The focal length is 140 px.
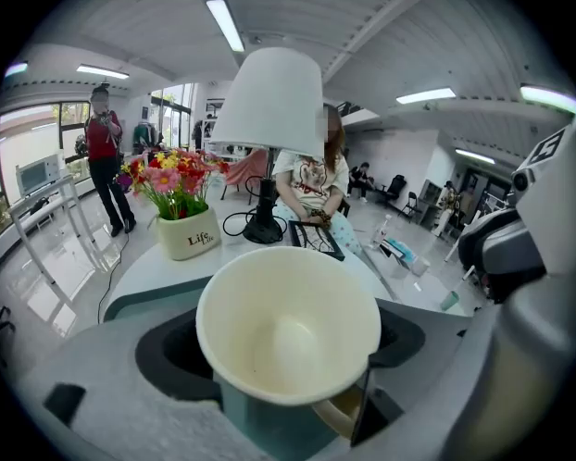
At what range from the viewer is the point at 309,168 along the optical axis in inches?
29.21

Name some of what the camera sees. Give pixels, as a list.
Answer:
- cream cup [288,324]

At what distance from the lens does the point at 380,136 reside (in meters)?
3.886

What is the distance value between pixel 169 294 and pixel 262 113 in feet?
0.908

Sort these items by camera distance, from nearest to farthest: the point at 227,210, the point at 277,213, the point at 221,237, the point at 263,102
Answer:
the point at 263,102
the point at 221,237
the point at 277,213
the point at 227,210

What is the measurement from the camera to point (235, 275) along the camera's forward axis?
0.263ft

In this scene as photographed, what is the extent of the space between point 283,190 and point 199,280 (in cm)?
67.8

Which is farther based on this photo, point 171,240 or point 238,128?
point 171,240

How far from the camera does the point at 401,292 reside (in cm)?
51.5

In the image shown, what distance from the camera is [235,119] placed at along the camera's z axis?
0.152 m

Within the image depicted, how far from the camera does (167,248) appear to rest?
0.652 ft

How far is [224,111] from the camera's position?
0.509 feet

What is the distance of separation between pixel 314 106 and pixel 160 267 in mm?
365

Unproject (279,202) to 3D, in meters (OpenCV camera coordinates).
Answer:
(-0.049, -0.159, 0.774)

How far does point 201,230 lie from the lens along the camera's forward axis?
226 mm

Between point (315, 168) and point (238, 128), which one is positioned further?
point (315, 168)

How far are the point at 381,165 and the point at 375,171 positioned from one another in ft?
1.095

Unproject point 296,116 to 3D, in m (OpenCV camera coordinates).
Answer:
(0.012, -0.156, 0.160)
